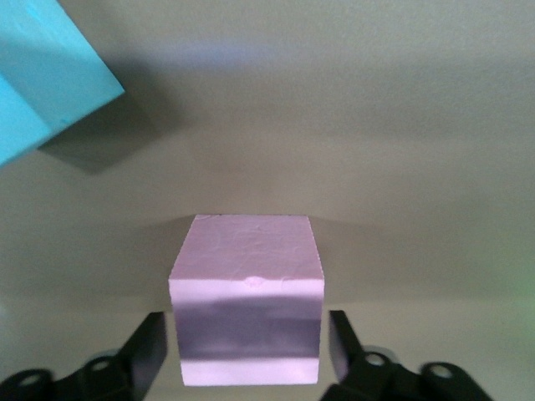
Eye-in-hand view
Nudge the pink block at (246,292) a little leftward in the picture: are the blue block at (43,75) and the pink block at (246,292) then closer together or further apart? closer together
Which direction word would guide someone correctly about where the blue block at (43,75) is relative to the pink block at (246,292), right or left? left
